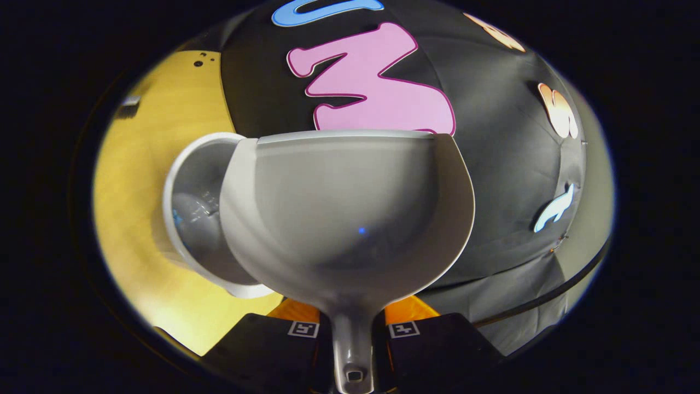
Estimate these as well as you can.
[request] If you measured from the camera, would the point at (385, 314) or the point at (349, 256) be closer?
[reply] The point at (385, 314).
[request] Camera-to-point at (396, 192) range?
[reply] 5.9 inches.
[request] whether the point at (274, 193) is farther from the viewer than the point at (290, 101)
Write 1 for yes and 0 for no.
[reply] 0
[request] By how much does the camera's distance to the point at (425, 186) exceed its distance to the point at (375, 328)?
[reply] 3.3 inches.
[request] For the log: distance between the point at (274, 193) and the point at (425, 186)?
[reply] 5.4 inches.
